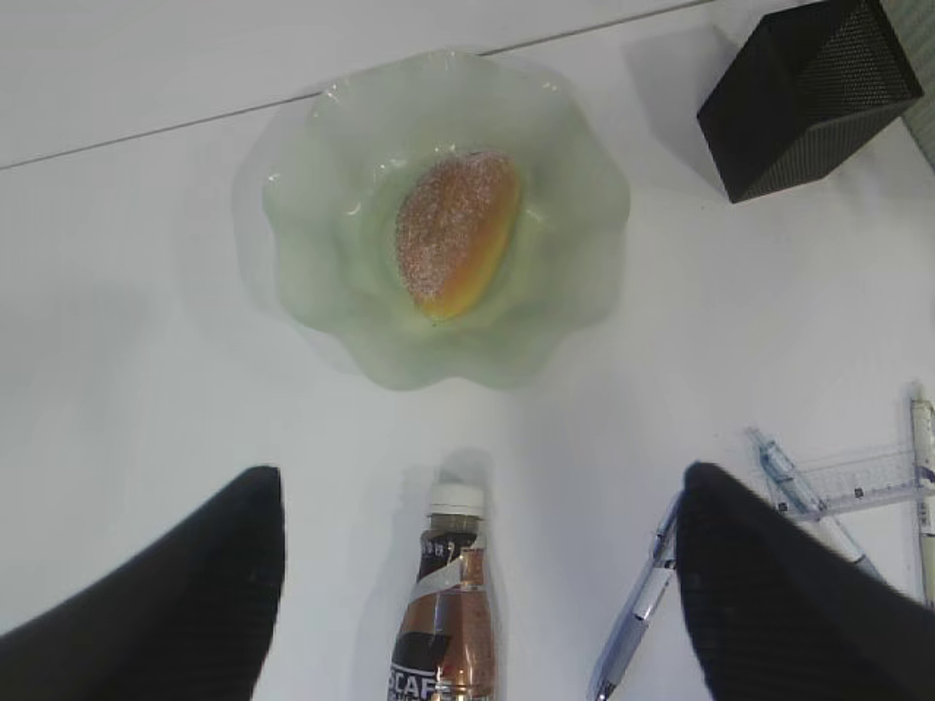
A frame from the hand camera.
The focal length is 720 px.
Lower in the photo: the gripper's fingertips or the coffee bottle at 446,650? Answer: In the photo, the coffee bottle at 446,650 appears lower than the gripper's fingertips.
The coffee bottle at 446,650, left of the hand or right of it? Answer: For the coffee bottle at 446,650, it's left.
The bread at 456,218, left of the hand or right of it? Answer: For the bread at 456,218, it's left.
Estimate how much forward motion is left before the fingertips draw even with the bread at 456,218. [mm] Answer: That'd be 307 millimetres.
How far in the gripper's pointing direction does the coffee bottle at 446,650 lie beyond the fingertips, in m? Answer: 0.188 metres.
